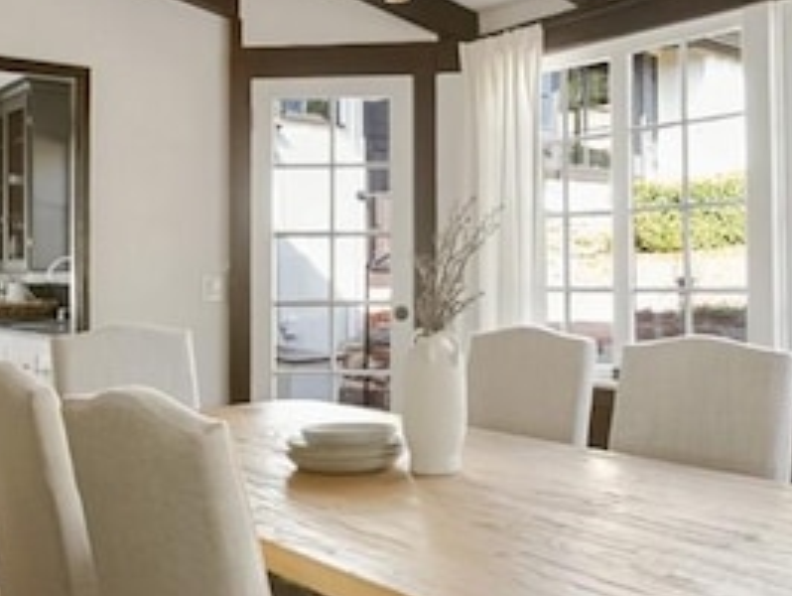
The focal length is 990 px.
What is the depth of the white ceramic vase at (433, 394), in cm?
209.2
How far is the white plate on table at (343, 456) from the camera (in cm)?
210.2
